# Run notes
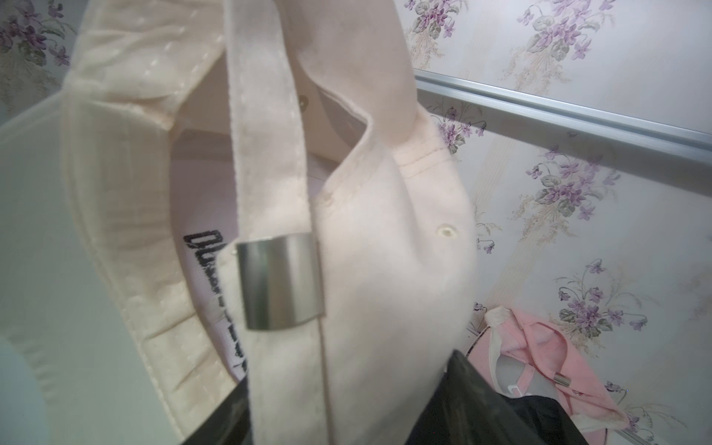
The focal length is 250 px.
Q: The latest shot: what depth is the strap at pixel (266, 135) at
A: The camera is 7.1 cm from the strap at pixel (266, 135).
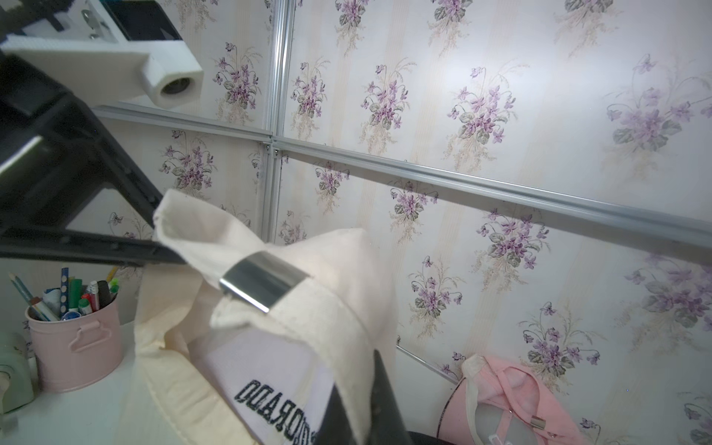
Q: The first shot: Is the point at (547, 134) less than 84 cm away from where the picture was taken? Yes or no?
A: Yes
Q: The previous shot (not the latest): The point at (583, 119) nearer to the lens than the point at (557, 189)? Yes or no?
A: Yes
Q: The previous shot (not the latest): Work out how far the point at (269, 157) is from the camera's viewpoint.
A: It's 7.0 cm away.
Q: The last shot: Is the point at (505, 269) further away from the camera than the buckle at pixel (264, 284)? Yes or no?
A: Yes
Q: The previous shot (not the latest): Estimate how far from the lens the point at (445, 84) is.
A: It's roughly 44.5 cm from the lens.
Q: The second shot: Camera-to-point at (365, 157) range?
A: About 56.8 cm.
